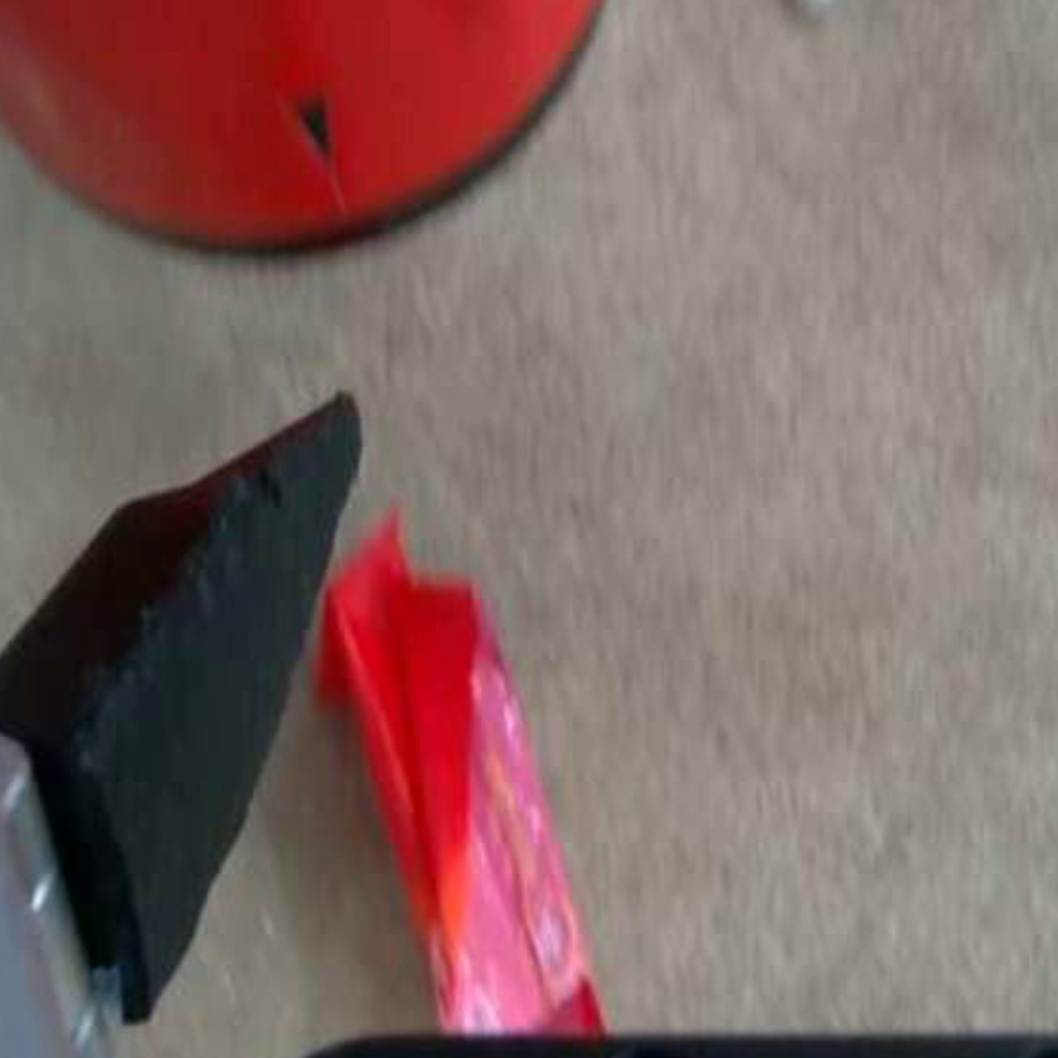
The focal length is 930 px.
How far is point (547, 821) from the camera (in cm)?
29.4
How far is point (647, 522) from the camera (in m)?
0.375
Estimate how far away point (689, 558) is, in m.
0.378
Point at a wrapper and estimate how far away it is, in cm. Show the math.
Pixel: (465, 796)
Endpoints: (385, 814), (535, 759)
Span in pixels = √((535 − 385)² + (814 − 759)²) = 160 px
Real span ≈ 4.7 cm
Distance = focal length × real span ÷ span in pixels = 930 × 4.7 ÷ 160 = 27.3 cm
